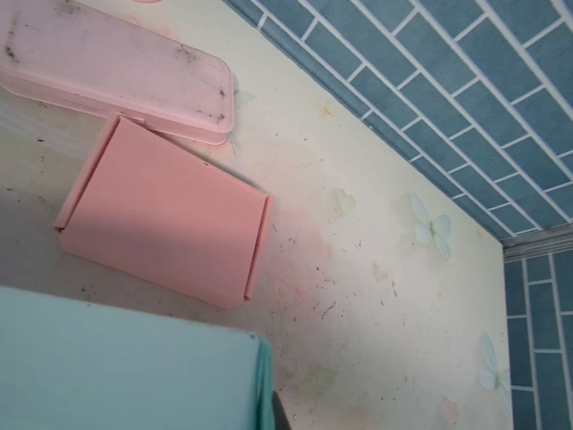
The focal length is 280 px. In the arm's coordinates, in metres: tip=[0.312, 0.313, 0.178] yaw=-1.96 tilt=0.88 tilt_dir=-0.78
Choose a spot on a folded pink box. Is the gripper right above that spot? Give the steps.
Folded pink box: pixel (162, 225)
Where the gripper would land: (163, 372)
Error right in the picture ≈ -0.017 m
Error up in the picture ≈ 0.103 m
Picture right, in the arm's axes = (cos(yaw), sin(yaw)) = (cos(-1.96), sin(-1.96)) = (-0.379, -0.925)
Picture up, in the arm's axes = (-sin(yaw), cos(yaw)) = (0.925, -0.379)
Move = error right · picture right + error up · picture up = -0.017 · (-0.379, -0.925) + 0.103 · (0.925, -0.379) = (0.102, -0.023) m
New position = tip + move = (0.312, 0.313) + (0.102, -0.023) = (0.414, 0.290) m
Distance to move = √(0.102² + (-0.023)²) = 0.105 m
Lined up (within 0.02 m)? 0.105 ≥ 0.02, so no
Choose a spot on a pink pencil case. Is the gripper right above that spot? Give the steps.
Pink pencil case: pixel (110, 70)
Where the gripper would land: (163, 372)
Error right in the picture ≈ -0.073 m
Error up in the picture ≈ 0.237 m
Picture right, in the arm's axes = (cos(yaw), sin(yaw)) = (cos(-1.96), sin(-1.96)) = (-0.379, -0.925)
Picture up, in the arm's axes = (-sin(yaw), cos(yaw)) = (0.925, -0.379)
Move = error right · picture right + error up · picture up = -0.073 · (-0.379, -0.925) + 0.237 · (0.925, -0.379) = (0.247, -0.022) m
New position = tip + move = (0.312, 0.313) + (0.247, -0.022) = (0.559, 0.291) m
Distance to move = √(0.247² + (-0.022)²) = 0.248 m
Lined up (within 0.02 m)? 0.248 ≥ 0.02, so no
